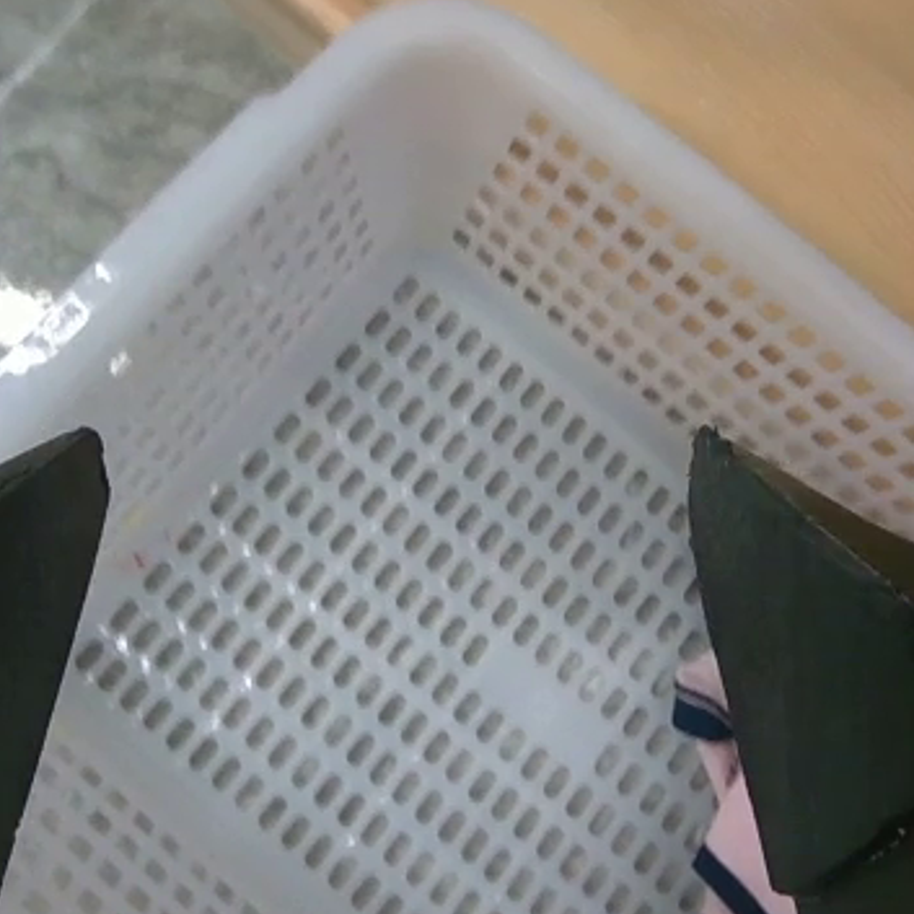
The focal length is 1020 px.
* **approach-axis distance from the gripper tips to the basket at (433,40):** 149 millimetres.
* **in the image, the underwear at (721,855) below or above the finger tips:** Below.
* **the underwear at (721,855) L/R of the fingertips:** Right.
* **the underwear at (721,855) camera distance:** 306 millimetres.
